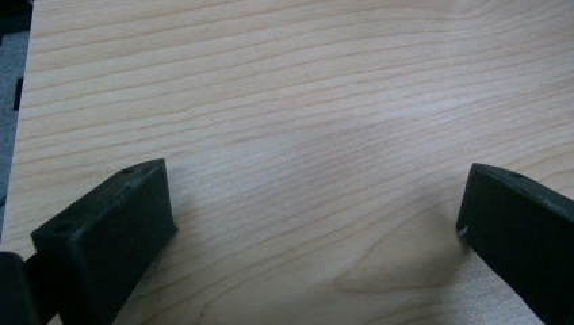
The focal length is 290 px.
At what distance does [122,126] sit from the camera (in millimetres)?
114

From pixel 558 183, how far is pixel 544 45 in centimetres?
6.9

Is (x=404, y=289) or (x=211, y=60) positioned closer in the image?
(x=404, y=289)

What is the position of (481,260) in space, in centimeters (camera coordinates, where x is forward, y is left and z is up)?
(9.3, -6.2, -3.1)

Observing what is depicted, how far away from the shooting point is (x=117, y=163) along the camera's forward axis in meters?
0.107

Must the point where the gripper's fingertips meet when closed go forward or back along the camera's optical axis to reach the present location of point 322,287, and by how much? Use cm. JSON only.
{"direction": "back", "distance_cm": 2.4}

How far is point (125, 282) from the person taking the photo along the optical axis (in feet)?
0.214

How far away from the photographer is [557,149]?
0.110 meters

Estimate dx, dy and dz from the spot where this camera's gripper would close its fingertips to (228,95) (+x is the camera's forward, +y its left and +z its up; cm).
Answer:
(0.7, 3.4, 3.5)

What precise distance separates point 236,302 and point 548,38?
6.84 inches

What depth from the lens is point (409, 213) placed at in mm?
100

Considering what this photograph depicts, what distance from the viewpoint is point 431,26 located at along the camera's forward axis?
0.137m

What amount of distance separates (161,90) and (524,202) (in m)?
0.125

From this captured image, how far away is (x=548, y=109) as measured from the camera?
0.118m

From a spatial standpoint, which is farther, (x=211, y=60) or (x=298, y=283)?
(x=211, y=60)

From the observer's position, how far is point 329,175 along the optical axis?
10.5cm

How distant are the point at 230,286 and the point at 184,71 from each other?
8.9 cm

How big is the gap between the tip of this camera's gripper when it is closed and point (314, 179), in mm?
9

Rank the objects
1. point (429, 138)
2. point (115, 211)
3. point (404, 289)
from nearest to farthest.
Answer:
point (115, 211), point (404, 289), point (429, 138)

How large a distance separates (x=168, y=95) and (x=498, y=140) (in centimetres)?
13.1

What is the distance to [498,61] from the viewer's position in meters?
0.128

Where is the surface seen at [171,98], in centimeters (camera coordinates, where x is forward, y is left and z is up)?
(11.9, 4.7, 2.6)

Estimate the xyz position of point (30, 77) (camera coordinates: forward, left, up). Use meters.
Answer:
(0.123, 0.108, 0.036)

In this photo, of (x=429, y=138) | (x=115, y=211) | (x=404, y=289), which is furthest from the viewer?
(x=429, y=138)

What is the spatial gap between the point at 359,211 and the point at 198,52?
0.316 feet

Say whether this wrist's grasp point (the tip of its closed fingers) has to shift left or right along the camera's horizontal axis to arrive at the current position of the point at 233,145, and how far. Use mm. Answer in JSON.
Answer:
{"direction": "left", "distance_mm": 30}
